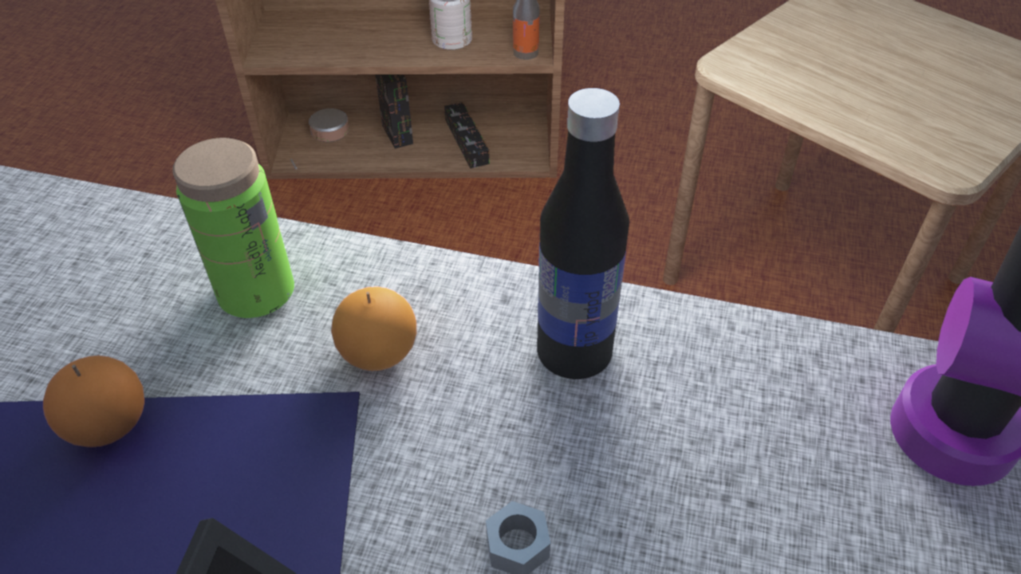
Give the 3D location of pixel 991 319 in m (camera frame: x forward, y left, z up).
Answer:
(0.515, -0.289, -0.019)

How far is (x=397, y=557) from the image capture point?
1.826 feet

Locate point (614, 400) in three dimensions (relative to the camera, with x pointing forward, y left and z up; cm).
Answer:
(64.1, -7.8, -8.5)

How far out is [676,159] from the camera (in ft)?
6.10

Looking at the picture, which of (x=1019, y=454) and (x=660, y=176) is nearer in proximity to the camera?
(x=1019, y=454)

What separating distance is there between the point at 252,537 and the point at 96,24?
211.4cm

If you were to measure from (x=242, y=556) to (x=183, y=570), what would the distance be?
2.9cm

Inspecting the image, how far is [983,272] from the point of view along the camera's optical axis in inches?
63.74

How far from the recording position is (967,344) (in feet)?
1.70

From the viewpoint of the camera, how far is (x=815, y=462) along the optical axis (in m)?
0.60

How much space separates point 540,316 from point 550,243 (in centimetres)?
8.3

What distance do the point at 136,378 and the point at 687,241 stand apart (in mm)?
1245

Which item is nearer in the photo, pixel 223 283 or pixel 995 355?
pixel 995 355

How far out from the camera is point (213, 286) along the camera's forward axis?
679mm

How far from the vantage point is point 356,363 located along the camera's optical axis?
24.95 inches

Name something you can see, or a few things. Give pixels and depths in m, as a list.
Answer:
- jar (234, 226): 0.622 m
- nut (522, 521): 0.561 m

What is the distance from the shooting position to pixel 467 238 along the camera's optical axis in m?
1.69

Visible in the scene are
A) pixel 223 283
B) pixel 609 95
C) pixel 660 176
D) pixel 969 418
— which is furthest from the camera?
pixel 660 176
